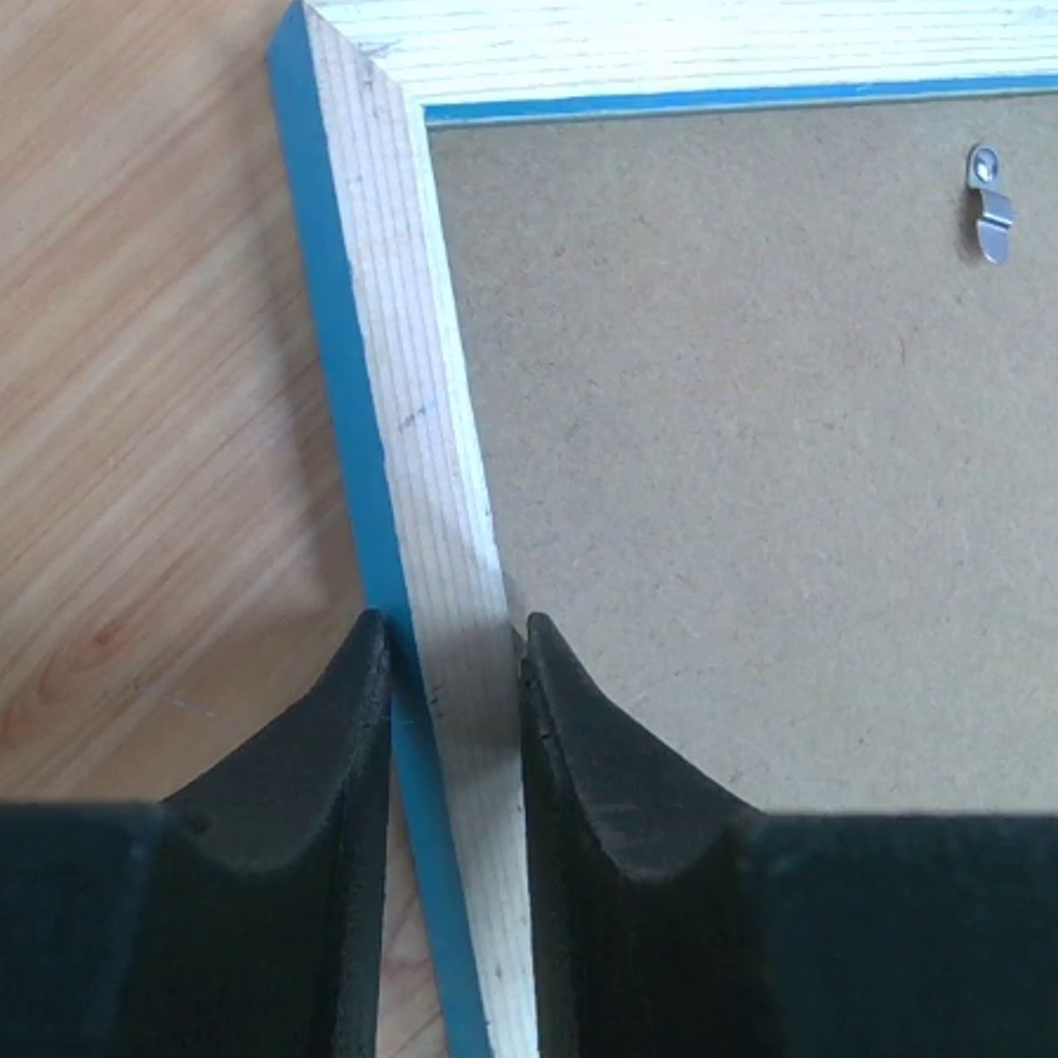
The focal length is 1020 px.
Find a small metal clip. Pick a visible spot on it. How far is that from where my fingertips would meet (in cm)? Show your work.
Where the fingertips would meet: at (465, 630), depth ≈ 14.9 cm
Small metal clip: at (983, 163), depth ≈ 18.8 cm
Ahead = object depth − fingertip depth = 18.8 − 14.9 = 3.9 cm
Right of the fingertips ≈ 9.7 cm
Down from the fingertips ≈ -8.2 cm
Distance = √(ahead² + right² + down²) = √(3.9² + 9.7² + (-8.2)²) = 13.3 cm
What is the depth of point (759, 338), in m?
0.172
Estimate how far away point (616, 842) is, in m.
0.070
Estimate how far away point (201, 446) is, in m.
0.142
